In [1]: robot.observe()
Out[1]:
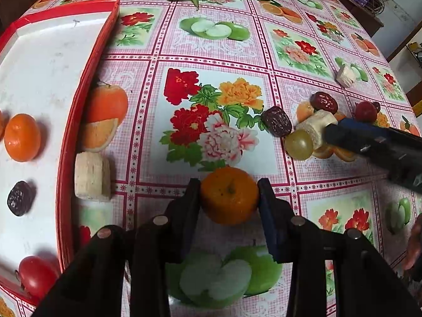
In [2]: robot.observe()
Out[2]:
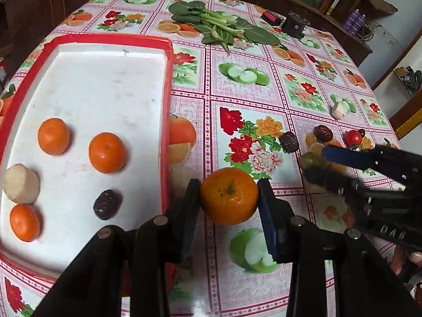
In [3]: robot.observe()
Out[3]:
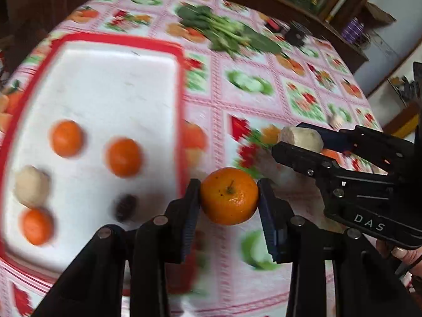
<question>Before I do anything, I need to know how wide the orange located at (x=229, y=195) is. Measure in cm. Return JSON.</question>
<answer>{"answer_cm": 3.2}</answer>
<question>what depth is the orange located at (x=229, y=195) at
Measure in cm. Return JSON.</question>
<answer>{"answer_cm": 9.9}</answer>
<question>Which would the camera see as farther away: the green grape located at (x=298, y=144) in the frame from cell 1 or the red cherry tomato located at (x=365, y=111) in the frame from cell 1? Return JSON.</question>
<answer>{"answer": "red cherry tomato"}</answer>
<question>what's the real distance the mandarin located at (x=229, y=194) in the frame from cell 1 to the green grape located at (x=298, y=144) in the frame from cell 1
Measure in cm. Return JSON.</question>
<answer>{"answer_cm": 7.3}</answer>
